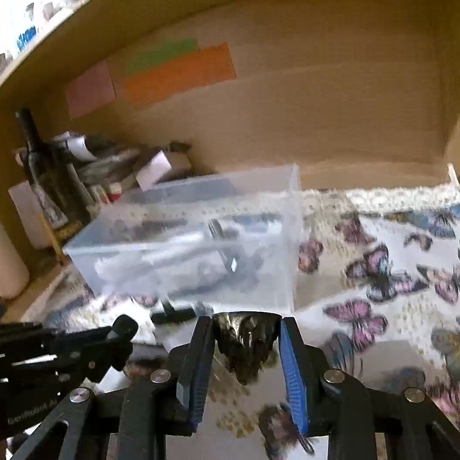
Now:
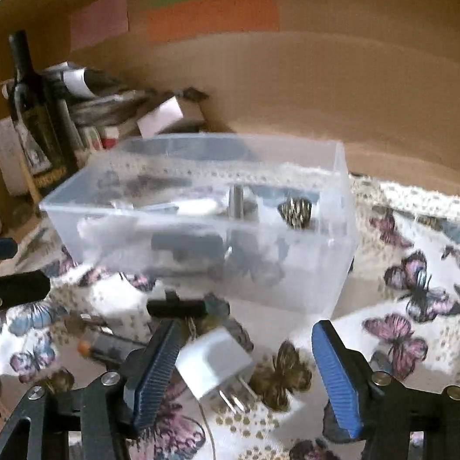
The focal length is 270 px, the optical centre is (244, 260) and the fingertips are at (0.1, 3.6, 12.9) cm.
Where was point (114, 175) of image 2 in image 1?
[122, 224]
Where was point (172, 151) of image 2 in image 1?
[166, 198]
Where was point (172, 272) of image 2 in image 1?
[172, 291]
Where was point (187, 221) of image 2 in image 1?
[182, 249]
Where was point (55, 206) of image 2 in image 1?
[75, 249]
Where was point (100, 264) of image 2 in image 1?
[116, 292]
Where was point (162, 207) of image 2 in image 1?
[162, 241]
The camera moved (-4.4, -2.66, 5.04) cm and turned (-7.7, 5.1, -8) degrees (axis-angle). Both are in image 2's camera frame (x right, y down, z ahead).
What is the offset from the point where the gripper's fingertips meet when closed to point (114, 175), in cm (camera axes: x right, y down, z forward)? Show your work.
Match in image 1: (122, 224)
Lens distortion: too large to triangulate
Estimated depth ~ 29.1 cm
Right of the camera ~ -15.8 cm
Down from the camera ~ -10.3 cm
From the fingertips = (right, down, depth) - fingertips = (-15.8, -10.3, 29.1) - (0.1, 3.6, 12.9) = (-15.9, -13.9, 16.2) cm
Between the fingers? no
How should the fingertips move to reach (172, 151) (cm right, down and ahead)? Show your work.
Match in image 1: (166, 198)
Lens distortion: too large to triangulate
Estimated depth ~ 31.1 cm
Right of the camera ~ -9.1 cm
Down from the camera ~ -13.6 cm
From the fingertips = (right, down, depth) - fingertips = (-9.1, -13.6, 31.1) - (0.1, 3.6, 12.9) = (-9.2, -17.2, 18.2) cm
Between the fingers? no
